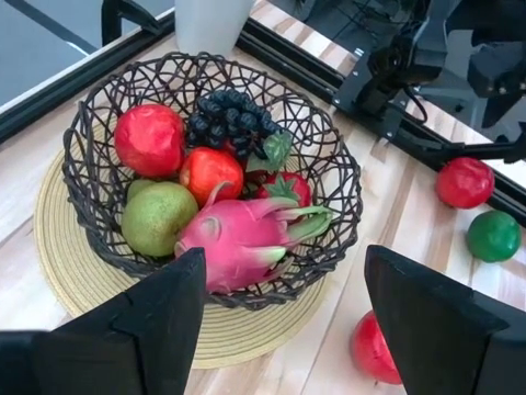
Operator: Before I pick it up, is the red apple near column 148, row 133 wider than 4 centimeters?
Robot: Yes.
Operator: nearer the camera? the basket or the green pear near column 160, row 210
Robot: The green pear.
